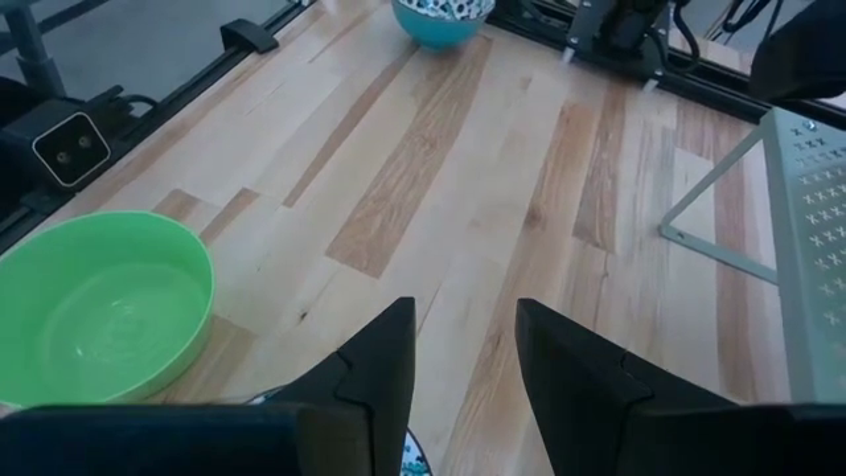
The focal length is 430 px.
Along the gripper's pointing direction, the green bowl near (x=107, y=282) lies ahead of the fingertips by 159 mm.
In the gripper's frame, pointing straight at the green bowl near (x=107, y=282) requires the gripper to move down.
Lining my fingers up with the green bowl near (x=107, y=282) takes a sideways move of 221 mm left.
